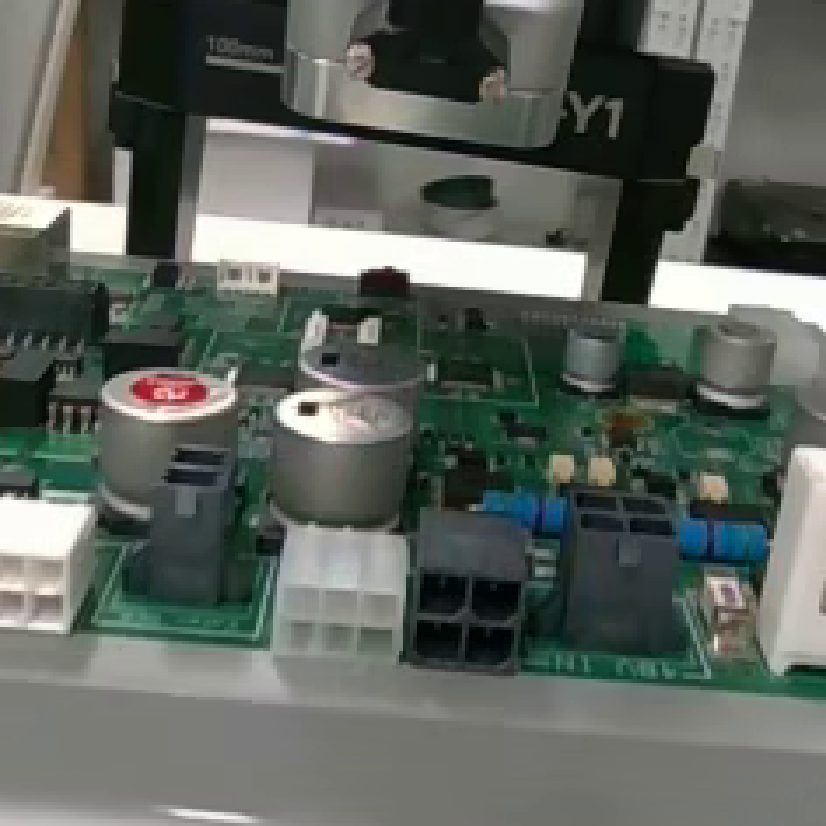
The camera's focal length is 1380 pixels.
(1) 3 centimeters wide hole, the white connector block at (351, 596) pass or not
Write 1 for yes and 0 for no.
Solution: 1
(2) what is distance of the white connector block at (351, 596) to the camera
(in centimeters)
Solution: Approximately 15.4 centimeters.
